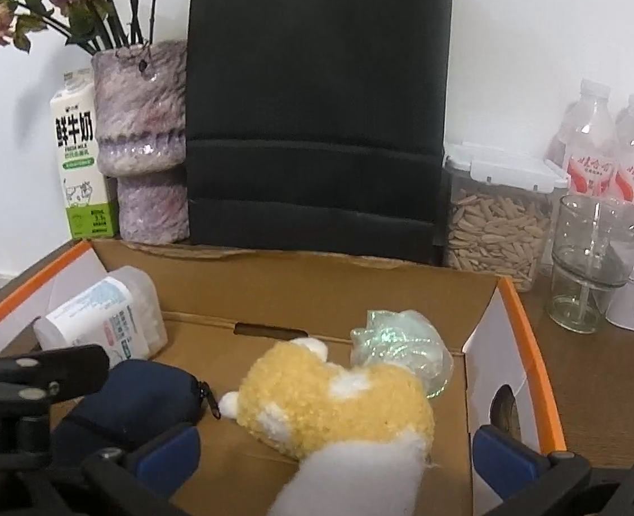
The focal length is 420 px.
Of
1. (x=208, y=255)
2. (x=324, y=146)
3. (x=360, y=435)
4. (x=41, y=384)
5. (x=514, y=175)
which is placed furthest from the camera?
(x=324, y=146)

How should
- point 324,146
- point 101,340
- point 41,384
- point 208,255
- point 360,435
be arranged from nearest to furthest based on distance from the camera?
point 41,384 → point 360,435 → point 101,340 → point 208,255 → point 324,146

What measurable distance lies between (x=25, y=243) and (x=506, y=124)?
86.9cm

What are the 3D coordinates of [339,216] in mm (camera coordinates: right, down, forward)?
(21, -40, 396)

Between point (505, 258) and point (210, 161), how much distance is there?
304mm

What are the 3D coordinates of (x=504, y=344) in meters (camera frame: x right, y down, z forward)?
(0.109, 0.047, 0.222)

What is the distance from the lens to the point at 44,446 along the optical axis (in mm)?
88

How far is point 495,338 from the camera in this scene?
0.24 meters

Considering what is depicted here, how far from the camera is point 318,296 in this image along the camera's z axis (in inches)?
11.67

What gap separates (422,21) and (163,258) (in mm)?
281

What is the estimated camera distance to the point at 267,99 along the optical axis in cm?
37.4

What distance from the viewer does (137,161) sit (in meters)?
0.42

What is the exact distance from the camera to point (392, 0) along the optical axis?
301 millimetres

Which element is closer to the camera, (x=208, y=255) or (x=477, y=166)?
(x=208, y=255)

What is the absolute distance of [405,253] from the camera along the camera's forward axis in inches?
15.27

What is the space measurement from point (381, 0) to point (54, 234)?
67.8 cm

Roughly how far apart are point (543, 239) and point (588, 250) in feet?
0.15

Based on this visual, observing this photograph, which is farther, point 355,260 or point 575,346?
point 575,346

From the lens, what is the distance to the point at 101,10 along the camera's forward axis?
34.4 centimetres

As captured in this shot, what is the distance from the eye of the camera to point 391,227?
384mm

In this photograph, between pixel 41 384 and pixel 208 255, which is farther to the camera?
pixel 208 255

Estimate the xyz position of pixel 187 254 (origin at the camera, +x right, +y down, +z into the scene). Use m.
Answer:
(-0.097, -0.005, 0.306)

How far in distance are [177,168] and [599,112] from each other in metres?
0.46
